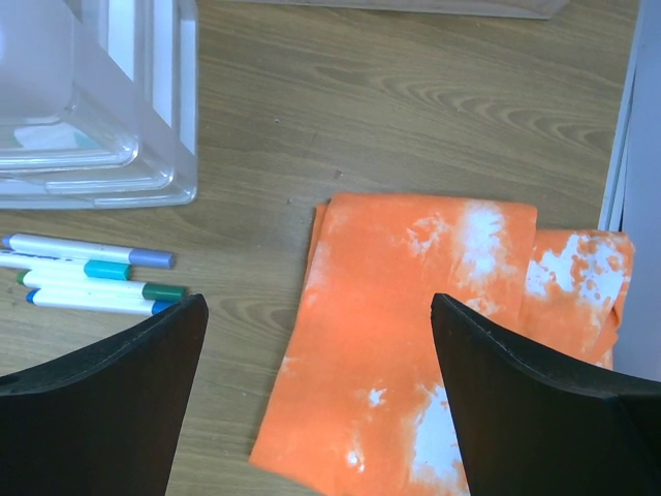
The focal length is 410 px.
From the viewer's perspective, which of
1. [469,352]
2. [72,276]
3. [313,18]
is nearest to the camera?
[469,352]

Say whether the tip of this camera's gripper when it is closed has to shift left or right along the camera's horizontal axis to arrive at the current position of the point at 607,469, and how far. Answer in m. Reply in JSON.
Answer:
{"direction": "right", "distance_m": 0.045}

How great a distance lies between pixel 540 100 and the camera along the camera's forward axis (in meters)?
0.367

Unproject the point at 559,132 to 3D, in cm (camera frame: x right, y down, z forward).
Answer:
(20.7, -10.8, 36.8)

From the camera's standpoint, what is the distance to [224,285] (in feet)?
1.078

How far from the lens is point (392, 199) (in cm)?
31.5

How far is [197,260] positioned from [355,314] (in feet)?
0.439

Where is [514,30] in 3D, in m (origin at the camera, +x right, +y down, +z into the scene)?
(0.166, -0.201, 0.366)

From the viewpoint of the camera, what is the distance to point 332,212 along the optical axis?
305 mm

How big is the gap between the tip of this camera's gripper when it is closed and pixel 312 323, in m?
0.162

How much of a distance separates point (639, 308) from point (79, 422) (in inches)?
18.58

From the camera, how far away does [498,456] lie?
8.9 cm

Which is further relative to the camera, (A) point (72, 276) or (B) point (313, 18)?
(B) point (313, 18)

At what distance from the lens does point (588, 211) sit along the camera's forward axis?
0.370 metres

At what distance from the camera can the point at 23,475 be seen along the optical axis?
65 millimetres

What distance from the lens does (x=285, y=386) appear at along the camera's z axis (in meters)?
0.312

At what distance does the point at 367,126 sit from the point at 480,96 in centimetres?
10.8

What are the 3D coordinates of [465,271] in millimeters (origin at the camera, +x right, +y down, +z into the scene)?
(103, 16, 315)

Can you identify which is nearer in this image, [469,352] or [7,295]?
[469,352]

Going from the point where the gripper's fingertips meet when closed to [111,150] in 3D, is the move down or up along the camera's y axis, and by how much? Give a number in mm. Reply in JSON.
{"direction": "up", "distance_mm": 65}

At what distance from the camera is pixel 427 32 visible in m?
0.356

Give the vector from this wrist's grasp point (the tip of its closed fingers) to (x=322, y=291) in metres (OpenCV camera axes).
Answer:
(-0.002, 0.012, 0.155)

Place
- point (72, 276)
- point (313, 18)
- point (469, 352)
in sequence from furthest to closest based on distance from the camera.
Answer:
point (313, 18)
point (72, 276)
point (469, 352)

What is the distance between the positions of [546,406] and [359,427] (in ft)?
0.895

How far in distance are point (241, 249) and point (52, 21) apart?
0.728 ft

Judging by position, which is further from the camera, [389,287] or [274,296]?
[274,296]

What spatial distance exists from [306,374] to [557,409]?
0.263 m
